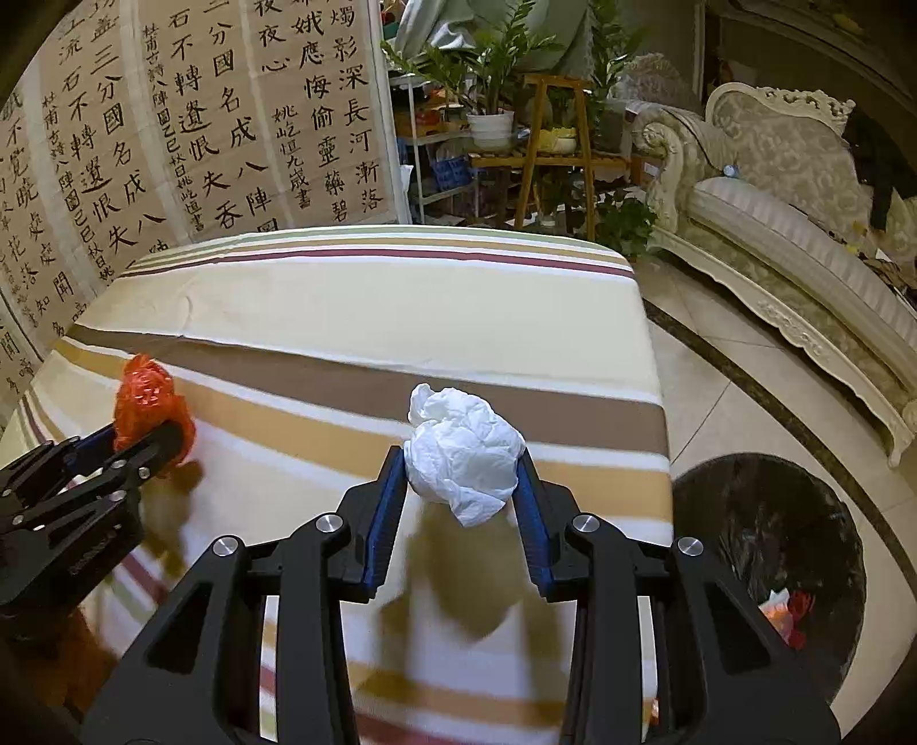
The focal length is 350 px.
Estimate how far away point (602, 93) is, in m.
0.797
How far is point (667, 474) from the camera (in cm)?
13.5
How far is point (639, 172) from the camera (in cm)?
199.8
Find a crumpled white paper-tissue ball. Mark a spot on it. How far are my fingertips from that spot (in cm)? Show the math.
Where the fingertips would meet: at (462, 468), depth ~ 12.9 cm
Crumpled white paper-tissue ball: at (462, 453), depth ~ 10.2 cm
Forward = object depth - fingertip depth = 10.2 - 12.9 = -2.7 cm
Right of the fingertips ~ 0.0 cm
Down from the fingertips ~ -1.2 cm
Straight-line distance = sqrt(forward**2 + right**2 + down**2) = sqrt((-2.7)**2 + 0.0**2 + (-1.2)**2) = 3.0 cm
